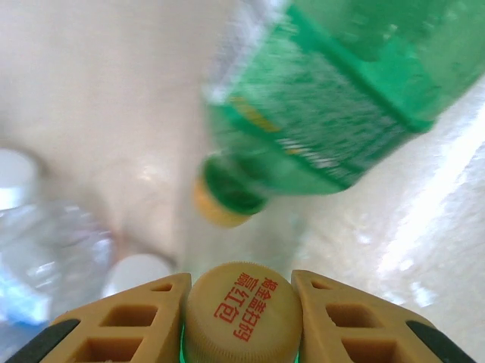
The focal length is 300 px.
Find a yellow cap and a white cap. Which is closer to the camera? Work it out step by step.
Yellow cap: at (245, 315), depth ≈ 7.2 cm
White cap: at (19, 169), depth ≈ 19.0 cm
Comparison: 7.2 < 19.0
Answer: yellow cap
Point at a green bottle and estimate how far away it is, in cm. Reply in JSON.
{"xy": [320, 86], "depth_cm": 6.2}
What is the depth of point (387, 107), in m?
0.063
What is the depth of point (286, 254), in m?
0.160
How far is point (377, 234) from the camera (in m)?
0.136
